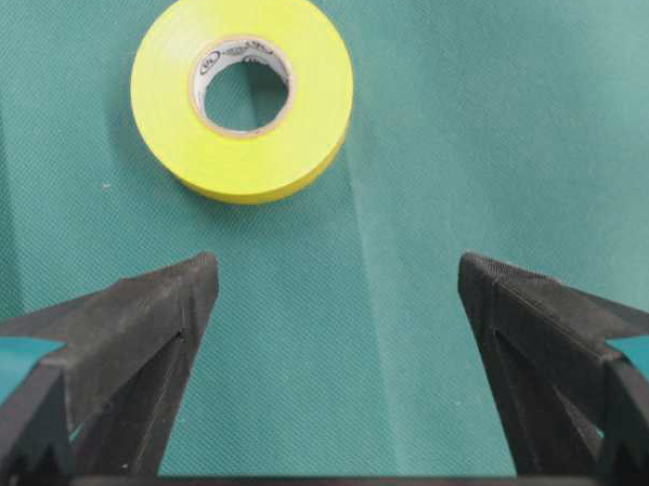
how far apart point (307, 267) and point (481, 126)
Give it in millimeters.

81mm

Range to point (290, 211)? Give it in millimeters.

244mm

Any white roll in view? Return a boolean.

False

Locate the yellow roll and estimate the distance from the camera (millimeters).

(239, 91), 250mm

